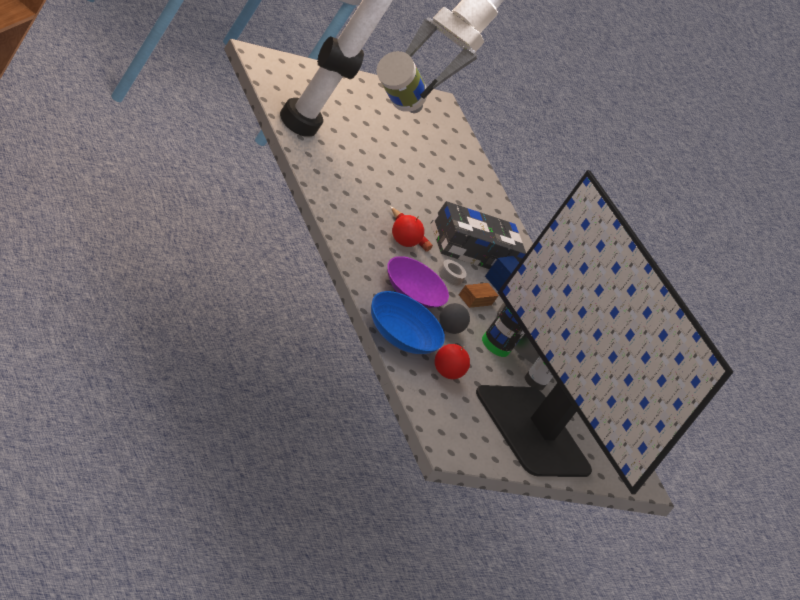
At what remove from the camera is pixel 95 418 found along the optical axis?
570.6 centimetres

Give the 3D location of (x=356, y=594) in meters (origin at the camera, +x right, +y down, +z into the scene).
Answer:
(-0.085, 0.577, 5.728)

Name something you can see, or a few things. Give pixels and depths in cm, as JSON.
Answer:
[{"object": "block", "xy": [478, 295], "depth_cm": 551.9}]

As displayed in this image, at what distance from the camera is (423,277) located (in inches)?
216.02

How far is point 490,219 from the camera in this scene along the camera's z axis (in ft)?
18.660

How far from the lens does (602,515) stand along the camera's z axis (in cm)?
640.7

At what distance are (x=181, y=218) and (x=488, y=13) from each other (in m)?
1.356

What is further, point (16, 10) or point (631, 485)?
point (16, 10)

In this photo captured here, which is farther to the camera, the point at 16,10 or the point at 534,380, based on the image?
the point at 16,10

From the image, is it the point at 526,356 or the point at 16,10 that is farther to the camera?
the point at 16,10

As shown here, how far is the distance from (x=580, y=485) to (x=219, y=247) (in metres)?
1.413

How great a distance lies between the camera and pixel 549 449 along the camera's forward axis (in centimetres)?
528.0

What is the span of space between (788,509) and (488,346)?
164.2 cm

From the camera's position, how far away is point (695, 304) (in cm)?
736.0

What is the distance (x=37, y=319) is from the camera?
584.6 centimetres

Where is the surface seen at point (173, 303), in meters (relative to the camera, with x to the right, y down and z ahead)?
(-0.475, 0.007, 6.141)

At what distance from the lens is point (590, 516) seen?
6.378 m

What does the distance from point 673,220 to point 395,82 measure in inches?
101.43
